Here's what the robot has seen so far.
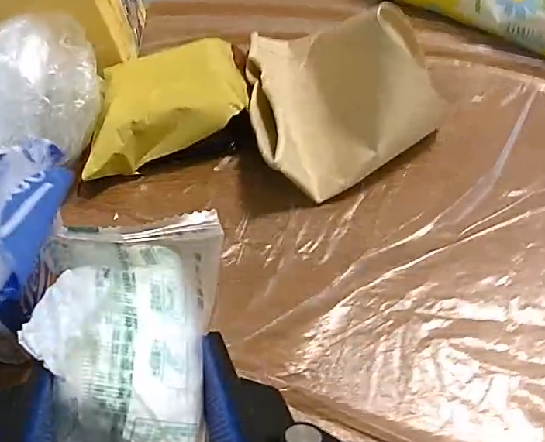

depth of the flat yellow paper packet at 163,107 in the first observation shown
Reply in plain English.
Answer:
Somewhere near 0.180 meters.
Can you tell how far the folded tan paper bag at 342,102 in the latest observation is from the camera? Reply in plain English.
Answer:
I'd say 0.181 meters.
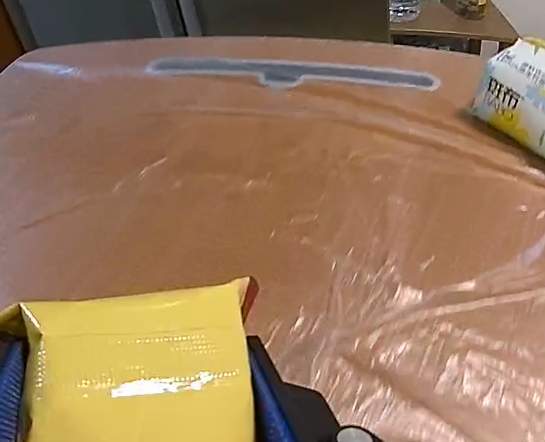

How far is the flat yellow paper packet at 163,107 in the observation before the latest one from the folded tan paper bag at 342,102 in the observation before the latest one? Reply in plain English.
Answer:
Approximately 0.070 meters.
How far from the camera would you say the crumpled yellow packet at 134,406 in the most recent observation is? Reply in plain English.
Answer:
0.094 meters, roughly.
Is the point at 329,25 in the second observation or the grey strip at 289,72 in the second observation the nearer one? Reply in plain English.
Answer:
Should be the grey strip at 289,72 in the second observation.
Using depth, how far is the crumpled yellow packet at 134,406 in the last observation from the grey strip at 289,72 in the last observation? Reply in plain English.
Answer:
Looks like 0.357 meters.
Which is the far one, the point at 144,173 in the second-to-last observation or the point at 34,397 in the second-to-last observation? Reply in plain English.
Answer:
It's the point at 144,173 in the second-to-last observation.
